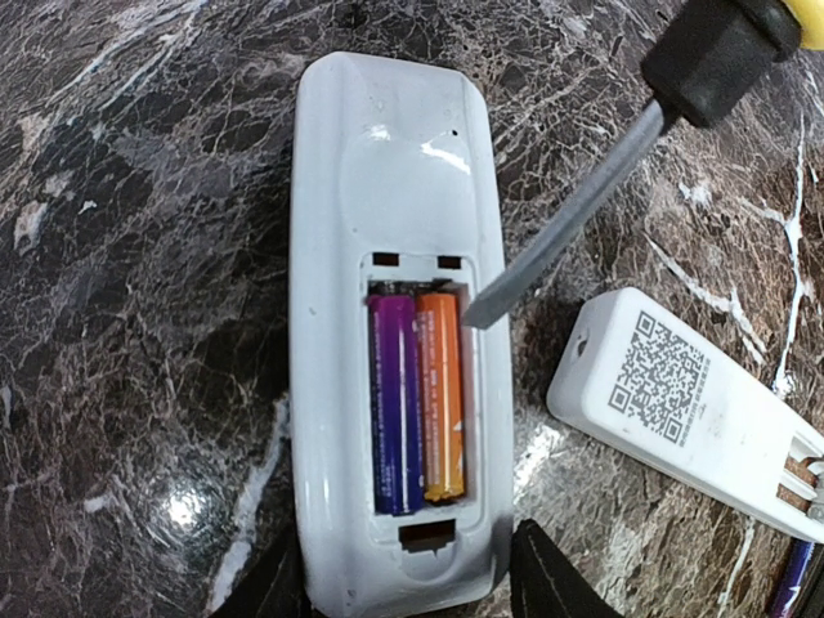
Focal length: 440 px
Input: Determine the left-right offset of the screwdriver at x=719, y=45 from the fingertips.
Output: right 4.6 cm
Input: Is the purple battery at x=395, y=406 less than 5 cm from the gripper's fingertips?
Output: yep
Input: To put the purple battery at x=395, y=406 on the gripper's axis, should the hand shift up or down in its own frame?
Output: up
